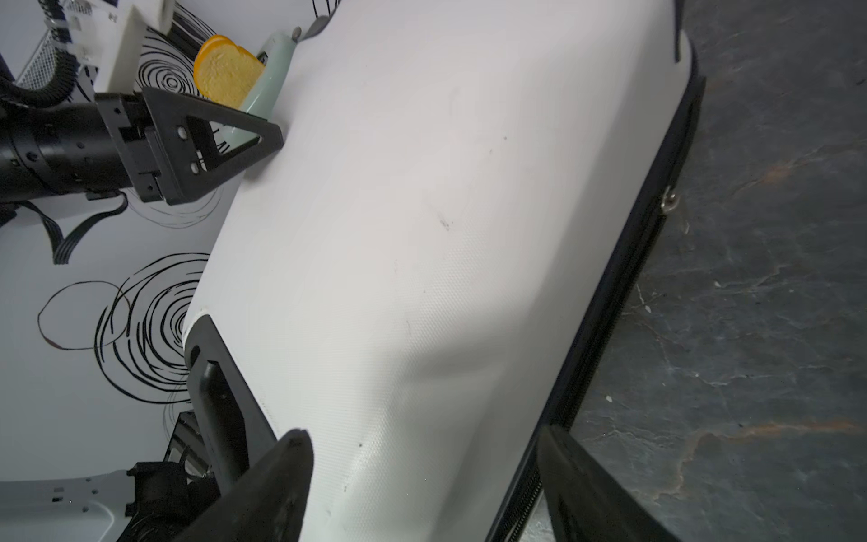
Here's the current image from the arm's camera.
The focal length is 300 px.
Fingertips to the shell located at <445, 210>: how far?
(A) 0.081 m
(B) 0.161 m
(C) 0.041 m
A

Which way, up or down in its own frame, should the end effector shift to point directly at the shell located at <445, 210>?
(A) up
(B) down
A

